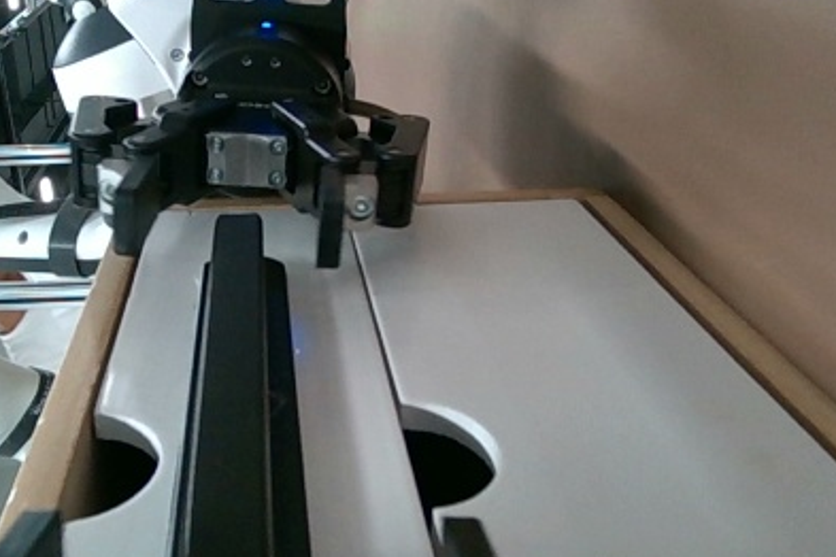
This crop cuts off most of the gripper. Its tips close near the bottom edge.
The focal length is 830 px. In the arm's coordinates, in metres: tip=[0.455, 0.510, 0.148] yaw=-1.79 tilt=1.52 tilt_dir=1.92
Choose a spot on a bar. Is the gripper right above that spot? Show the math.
Bar: at (237, 458)
Spot straight below the gripper: (335, 541)
Error right in the picture ≈ -0.008 m
Error up in the picture ≈ 0.019 m
Picture right, in the arm's axes = (cos(yaw), sin(yaw)) = (cos(-1.79), sin(-1.79)) = (-0.217, -0.976)
Picture up, in the arm's axes = (-sin(yaw), cos(yaw)) = (0.976, -0.217)
Move = error right × picture right + error up × picture up = -0.008 × (-0.217, -0.976) + 0.019 × (0.976, -0.217) = (0.020, 0.004) m
New position = tip + move = (0.455, 0.510) + (0.020, 0.004) = (0.475, 0.514) m
Length of the move = √(0.020² + 0.004²) = 0.02040 m
Lined up (within 0.02 m)? 0.02040 ≥ 0.02, so no
